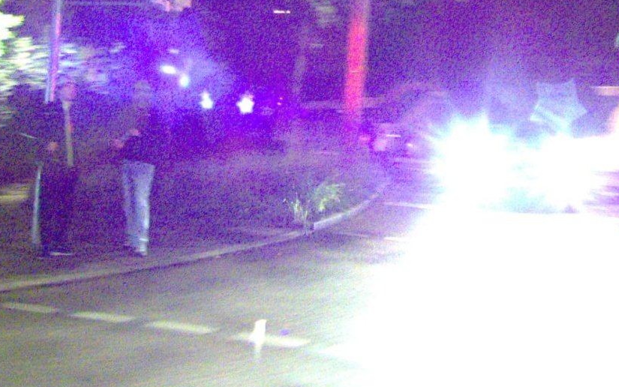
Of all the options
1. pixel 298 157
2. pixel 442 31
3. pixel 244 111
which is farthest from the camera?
pixel 442 31

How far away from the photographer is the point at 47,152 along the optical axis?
7604 mm

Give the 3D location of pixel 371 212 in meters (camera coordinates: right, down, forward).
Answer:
(0.93, 0.26, 11.01)

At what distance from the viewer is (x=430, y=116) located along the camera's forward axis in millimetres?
42842

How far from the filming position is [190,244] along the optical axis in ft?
27.3

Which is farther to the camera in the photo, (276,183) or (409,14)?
(409,14)

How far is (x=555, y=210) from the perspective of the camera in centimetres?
1184

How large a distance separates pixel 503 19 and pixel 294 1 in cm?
2165

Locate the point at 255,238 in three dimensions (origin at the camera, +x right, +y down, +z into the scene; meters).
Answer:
(-0.62, 0.49, 8.72)

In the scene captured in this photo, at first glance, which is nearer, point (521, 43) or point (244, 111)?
point (244, 111)

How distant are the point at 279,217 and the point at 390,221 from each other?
155 cm

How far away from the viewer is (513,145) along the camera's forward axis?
12731 millimetres

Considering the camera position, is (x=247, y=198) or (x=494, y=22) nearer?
(x=247, y=198)

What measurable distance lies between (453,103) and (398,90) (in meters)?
8.59

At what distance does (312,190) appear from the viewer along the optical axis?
1033cm

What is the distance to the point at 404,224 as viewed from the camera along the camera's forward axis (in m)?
10.0

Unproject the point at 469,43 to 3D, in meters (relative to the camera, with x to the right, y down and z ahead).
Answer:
(8.28, -7.46, 37.45)

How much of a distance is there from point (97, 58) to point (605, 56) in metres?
26.8

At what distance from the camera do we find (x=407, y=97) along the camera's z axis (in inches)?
1889

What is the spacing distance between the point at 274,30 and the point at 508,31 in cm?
1909

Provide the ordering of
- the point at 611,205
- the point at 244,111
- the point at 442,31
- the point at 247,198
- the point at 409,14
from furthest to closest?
1. the point at 409,14
2. the point at 442,31
3. the point at 244,111
4. the point at 611,205
5. the point at 247,198

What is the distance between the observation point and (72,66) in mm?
16615

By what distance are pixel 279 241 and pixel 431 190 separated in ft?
19.5
